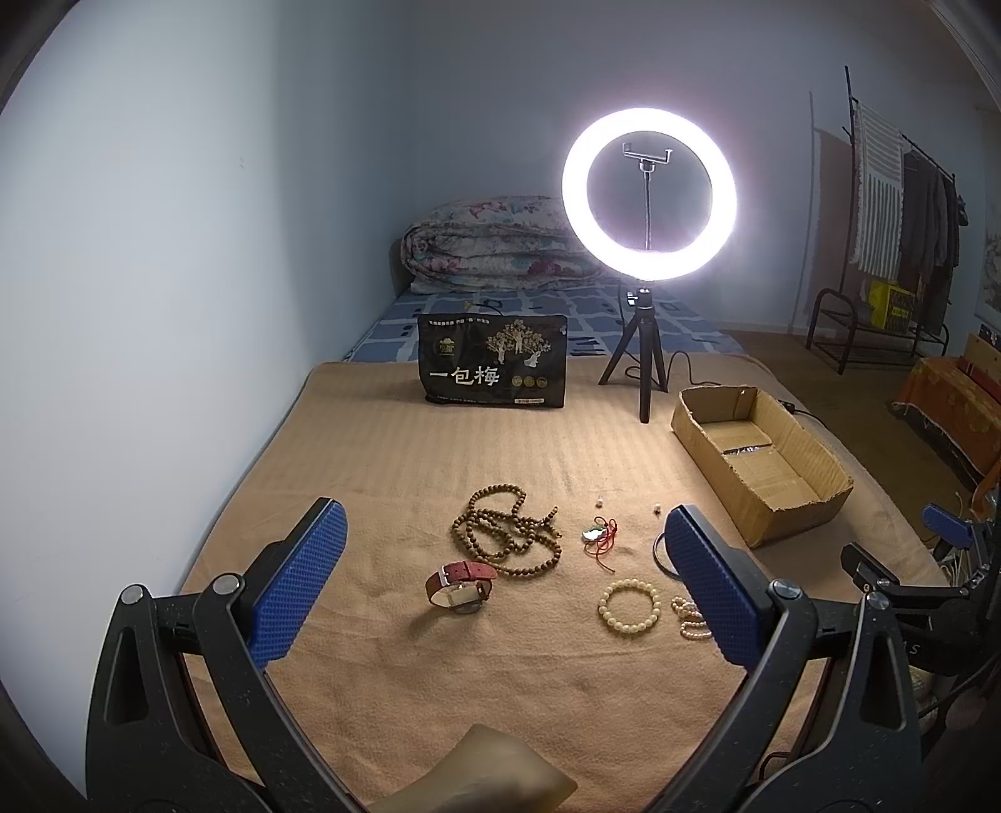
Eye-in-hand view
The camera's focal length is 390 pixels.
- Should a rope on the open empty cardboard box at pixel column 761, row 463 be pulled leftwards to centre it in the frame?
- Yes.
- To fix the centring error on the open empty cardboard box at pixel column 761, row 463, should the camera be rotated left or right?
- Right.
